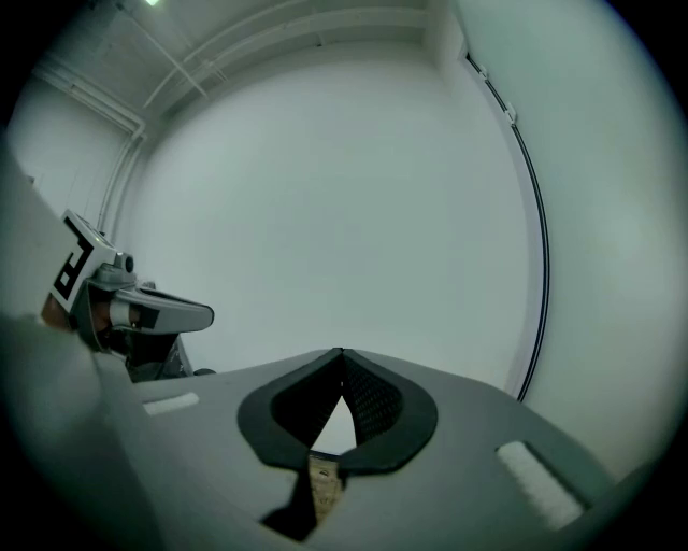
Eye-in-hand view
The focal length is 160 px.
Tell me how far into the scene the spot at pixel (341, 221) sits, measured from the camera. approx. 59.5 cm
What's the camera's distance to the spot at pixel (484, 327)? approx. 45.7 cm
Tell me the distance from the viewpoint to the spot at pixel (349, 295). approx. 58.8 cm
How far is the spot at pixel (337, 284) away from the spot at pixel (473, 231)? approx. 54.2 cm
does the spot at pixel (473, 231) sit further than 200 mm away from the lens yes
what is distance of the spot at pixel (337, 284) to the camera approx. 59.7 cm
